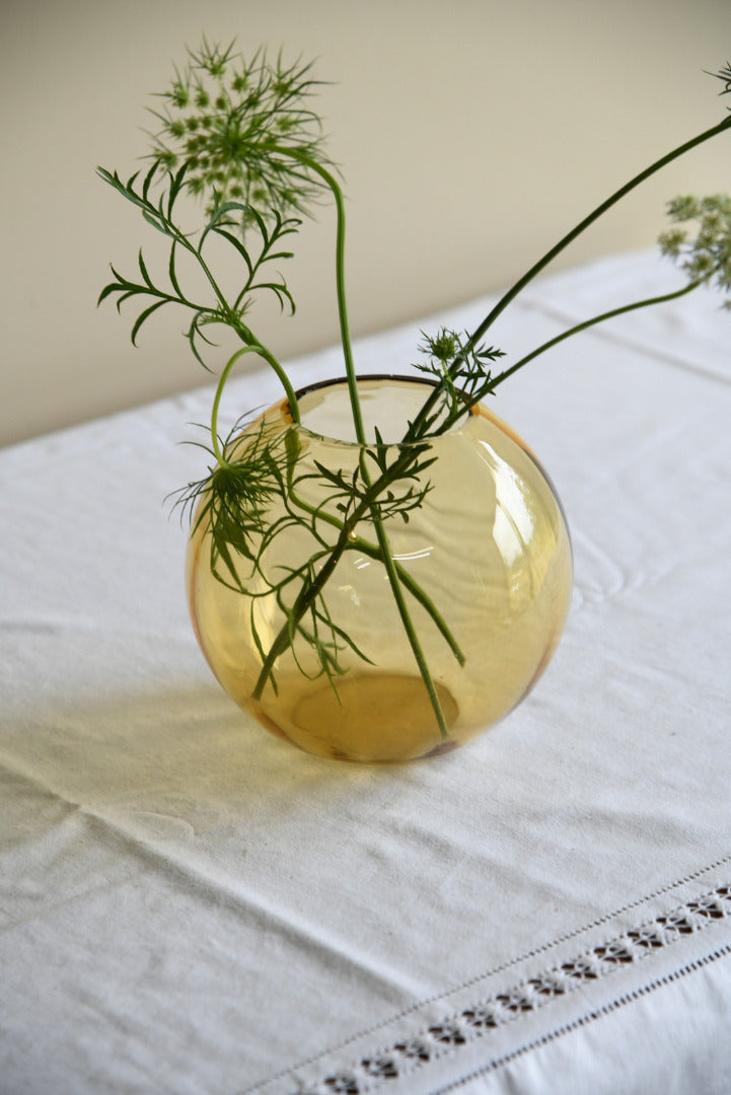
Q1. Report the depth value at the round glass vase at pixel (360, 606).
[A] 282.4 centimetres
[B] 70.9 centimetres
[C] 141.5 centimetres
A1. B

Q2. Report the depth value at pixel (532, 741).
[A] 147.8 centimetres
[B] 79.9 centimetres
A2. B

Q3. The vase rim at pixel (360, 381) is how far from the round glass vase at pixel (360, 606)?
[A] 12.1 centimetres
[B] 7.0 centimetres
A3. A

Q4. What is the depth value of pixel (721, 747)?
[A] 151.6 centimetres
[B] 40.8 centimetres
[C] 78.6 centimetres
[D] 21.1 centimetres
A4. C

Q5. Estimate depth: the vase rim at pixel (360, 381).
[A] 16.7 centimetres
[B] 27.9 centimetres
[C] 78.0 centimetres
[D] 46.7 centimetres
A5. C

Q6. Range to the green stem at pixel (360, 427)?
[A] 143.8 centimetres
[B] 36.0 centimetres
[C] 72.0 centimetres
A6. C

